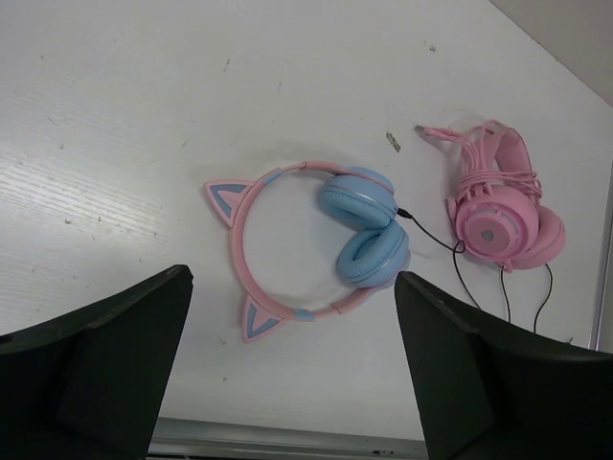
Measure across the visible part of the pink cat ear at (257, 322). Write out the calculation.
Physical span: about 3.8 cm
Edges: (246, 341), (265, 310)
Span in pixels = sqrt((265 - 246)^2 + (341 - 310)^2) = 36 px
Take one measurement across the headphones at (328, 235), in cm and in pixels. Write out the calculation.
Physical span: about 18.4 cm
Edges: (233, 260), (394, 218)
Span in pixels = sqrt((394 - 233)^2 + (260 - 218)^2) = 166 px
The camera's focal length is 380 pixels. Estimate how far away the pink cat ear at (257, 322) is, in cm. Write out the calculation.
Depth = focal length * physical span / span in pixels = 380 * 3.8 / 36 = 40.1 cm
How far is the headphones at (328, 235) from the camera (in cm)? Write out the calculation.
Depth = focal length * physical span / span in pixels = 380 * 18.4 / 166 = 42.1 cm
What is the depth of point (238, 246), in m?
0.402
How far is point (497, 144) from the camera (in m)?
0.525
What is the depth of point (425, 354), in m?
0.112
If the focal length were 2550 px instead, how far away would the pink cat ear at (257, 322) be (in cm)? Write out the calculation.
Depth = focal length * physical span / span in pixels = 2550 * 3.8 / 36 = 269.2 cm
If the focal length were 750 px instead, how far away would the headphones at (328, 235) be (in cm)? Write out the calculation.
Depth = focal length * physical span / span in pixels = 750 * 18.4 / 166 = 83.1 cm
